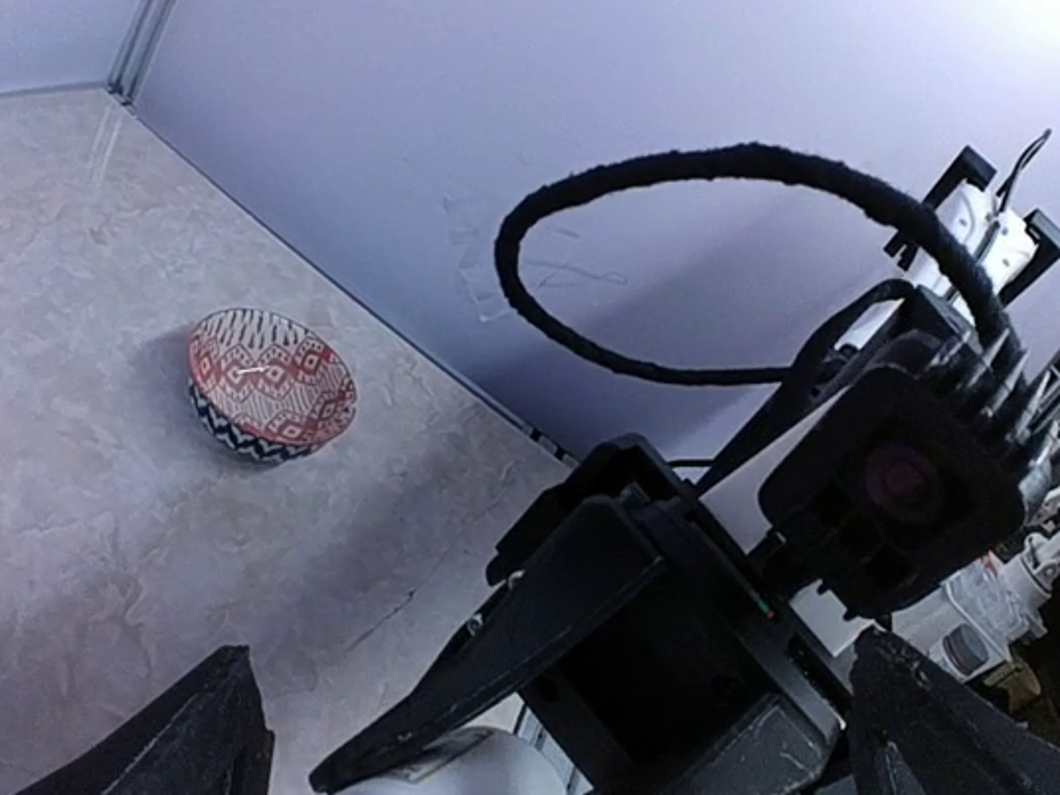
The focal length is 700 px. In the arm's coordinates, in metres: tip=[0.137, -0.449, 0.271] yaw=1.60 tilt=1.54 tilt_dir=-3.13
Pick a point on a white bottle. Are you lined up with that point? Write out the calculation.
White bottle: pixel (481, 770)
Where the gripper would land if lowered straight down: (479, 747)
Gap right in the picture ≈ 0.000 m
Gap up in the picture ≈ -0.005 m
Picture right, in the arm's axes = (cos(yaw), sin(yaw)) = (cos(1.60), sin(1.60)) = (-0.029, 1.000)
Picture up, in the arm's axes = (-sin(yaw), cos(yaw)) = (-1.000, -0.029)
Move = gap right * picture right + gap up * picture up = 0.000 * (-0.029, 1.000) + (-0.005) * (-1.000, -0.029) = (0.005, 0.000) m
Target = tip + move = (0.137, -0.449) + (0.005, 0.000) = (0.142, -0.449) m
Length of the move = sqrt(0.005^2 + 0.000^2) = 0.005 m
Lined up (within 0.02 m)? 0.005 < 0.02, so yes
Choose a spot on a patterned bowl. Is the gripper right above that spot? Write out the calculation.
Patterned bowl: pixel (271, 388)
Where the gripper would land if lowered straight down: (479, 747)
Gap right in the picture ≈ -0.074 m
Gap up in the picture ≈ 0.336 m
Picture right, in the arm's axes = (cos(yaw), sin(yaw)) = (cos(1.60), sin(1.60)) = (-0.029, 1.000)
Picture up, in the arm's axes = (-sin(yaw), cos(yaw)) = (-1.000, -0.029)
Move = gap right * picture right + gap up * picture up = -0.074 * (-0.029, 1.000) + 0.336 * (-1.000, -0.029) = (-0.334, -0.084) m
Target = tip + move = (0.137, -0.449) + (-0.334, -0.084) = (-0.197, -0.533) m
Length of the move = sqrt((-0.334)^2 + (-0.084)^2) = 0.344 m
Lined up (within 0.02 m)? 0.344 >= 0.02, so no
